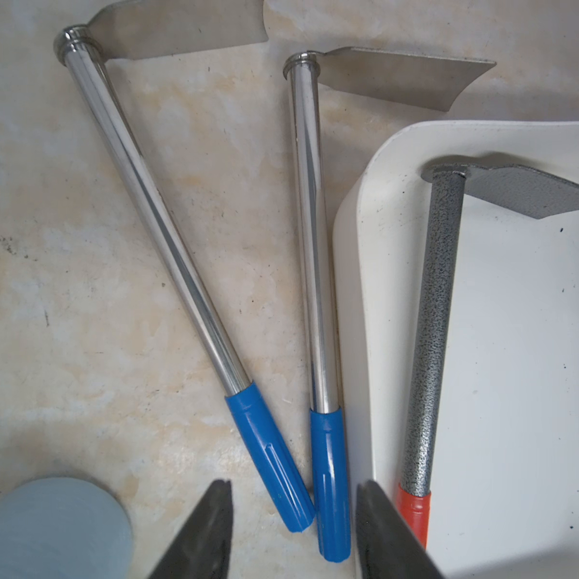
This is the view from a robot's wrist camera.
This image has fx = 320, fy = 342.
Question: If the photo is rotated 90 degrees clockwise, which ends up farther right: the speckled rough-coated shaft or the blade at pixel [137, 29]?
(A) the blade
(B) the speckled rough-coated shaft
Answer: (A) the blade

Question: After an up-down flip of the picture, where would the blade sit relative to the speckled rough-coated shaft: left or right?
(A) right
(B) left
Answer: (B) left

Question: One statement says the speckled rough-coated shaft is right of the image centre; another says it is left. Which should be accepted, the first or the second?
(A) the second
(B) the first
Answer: (B) the first

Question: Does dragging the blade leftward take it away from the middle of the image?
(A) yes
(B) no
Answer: (A) yes

